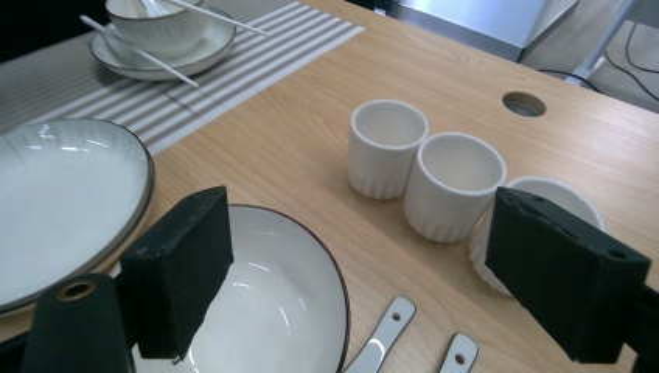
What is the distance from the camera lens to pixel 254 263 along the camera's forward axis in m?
0.209

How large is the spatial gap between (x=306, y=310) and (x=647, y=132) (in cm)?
42.3

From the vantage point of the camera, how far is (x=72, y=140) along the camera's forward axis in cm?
31.1

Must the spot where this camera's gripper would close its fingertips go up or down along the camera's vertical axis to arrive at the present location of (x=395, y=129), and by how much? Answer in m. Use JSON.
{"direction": "up", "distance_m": 0.056}

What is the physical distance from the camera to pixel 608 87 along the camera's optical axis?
148.7 cm

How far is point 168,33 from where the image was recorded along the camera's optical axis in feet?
1.268

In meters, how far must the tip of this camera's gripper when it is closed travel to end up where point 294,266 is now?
0.099

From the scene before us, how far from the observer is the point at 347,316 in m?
0.154

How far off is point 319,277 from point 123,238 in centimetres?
15.1

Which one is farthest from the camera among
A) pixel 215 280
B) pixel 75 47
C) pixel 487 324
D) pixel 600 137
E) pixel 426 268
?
pixel 75 47

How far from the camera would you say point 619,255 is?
6.2cm

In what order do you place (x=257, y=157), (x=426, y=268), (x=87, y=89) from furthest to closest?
1. (x=87, y=89)
2. (x=257, y=157)
3. (x=426, y=268)

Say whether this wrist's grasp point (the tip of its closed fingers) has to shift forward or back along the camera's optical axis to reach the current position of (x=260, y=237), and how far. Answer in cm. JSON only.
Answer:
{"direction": "forward", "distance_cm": 8.2}

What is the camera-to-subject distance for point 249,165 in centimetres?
32.9

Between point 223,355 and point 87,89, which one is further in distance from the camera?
point 87,89

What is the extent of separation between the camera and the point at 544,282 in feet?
0.242

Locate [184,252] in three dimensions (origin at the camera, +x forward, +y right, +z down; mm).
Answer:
(69, -29, 14)

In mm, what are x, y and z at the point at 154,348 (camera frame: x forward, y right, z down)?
(66, -34, 32)

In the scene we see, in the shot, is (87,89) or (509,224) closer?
(509,224)

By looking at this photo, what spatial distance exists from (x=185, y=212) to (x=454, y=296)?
0.226 m

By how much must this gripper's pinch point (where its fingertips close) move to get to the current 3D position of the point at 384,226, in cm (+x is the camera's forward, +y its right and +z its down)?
(17.5, 3.9, 2.8)

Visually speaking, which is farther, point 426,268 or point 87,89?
point 87,89

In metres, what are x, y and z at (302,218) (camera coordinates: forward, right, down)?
(0.291, -0.023, 0.028)

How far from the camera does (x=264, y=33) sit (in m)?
0.481

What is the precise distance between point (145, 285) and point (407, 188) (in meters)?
0.230

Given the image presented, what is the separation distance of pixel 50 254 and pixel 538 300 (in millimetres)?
313

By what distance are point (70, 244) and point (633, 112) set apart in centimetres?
58.6
